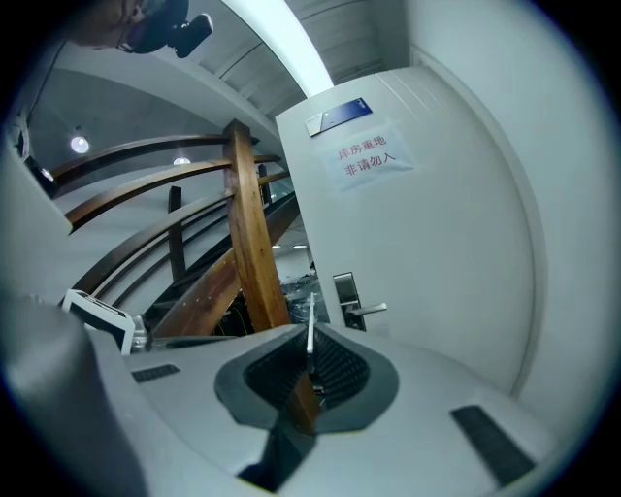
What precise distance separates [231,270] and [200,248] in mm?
1387

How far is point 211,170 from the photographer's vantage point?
0.62m

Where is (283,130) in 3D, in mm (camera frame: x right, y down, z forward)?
(-138, -577, 590)

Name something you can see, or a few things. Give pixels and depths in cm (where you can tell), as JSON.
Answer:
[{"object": "lock plate", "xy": [346, 290], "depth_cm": 49.3}, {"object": "key", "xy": [310, 333]}]

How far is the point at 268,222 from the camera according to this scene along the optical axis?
106.4 cm

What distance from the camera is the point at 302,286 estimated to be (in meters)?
1.22

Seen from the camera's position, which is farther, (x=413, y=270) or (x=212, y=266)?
(x=212, y=266)

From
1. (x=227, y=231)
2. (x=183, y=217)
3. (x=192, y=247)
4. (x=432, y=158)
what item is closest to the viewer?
(x=432, y=158)

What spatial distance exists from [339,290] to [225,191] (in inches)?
28.12

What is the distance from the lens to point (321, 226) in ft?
1.74

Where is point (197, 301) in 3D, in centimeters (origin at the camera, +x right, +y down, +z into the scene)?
(-47.4, 21.4, 49.7)

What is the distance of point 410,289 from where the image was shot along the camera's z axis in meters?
0.42

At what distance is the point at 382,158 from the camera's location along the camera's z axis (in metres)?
0.44

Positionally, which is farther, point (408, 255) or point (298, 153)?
point (298, 153)

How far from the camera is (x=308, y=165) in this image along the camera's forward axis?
546 millimetres

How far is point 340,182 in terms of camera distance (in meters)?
0.50

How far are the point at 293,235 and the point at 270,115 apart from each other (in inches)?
123.07

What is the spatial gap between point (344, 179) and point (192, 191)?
7.091 ft
